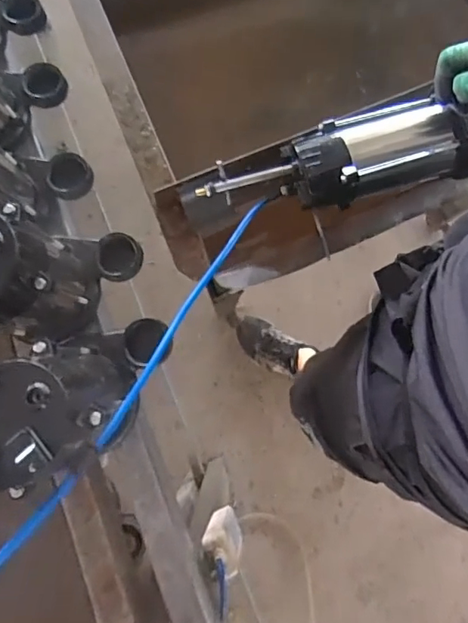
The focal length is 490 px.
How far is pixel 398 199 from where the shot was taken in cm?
64.0

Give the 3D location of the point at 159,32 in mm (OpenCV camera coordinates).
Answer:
(-149, -562, 887)

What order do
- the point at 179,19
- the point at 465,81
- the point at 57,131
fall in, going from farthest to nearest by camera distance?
1. the point at 57,131
2. the point at 179,19
3. the point at 465,81

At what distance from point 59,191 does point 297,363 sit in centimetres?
80.1

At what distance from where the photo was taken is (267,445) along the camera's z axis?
57.09 inches

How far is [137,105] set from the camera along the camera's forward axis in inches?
25.83

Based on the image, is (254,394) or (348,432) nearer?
(348,432)

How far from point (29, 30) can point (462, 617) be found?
1.581 meters

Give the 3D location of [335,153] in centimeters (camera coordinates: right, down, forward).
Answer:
(12.3, -19.2, 55.6)

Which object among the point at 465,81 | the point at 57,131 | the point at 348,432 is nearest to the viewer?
the point at 465,81

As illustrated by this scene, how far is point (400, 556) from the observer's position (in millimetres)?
1406

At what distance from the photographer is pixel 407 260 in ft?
1.694

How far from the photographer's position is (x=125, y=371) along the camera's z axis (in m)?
0.589

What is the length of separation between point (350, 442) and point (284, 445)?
2.895 feet

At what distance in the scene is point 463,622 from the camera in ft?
4.530

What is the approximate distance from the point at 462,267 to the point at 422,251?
3.75 inches

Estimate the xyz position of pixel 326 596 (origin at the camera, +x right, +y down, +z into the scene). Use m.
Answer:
(0.229, 0.646, 1.372)

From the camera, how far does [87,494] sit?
2.009ft

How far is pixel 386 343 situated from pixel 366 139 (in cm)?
24.0

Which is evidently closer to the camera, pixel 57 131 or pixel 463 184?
pixel 463 184

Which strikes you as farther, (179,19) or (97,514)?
(179,19)

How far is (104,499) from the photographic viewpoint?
0.622 metres

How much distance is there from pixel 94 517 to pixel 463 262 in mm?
471
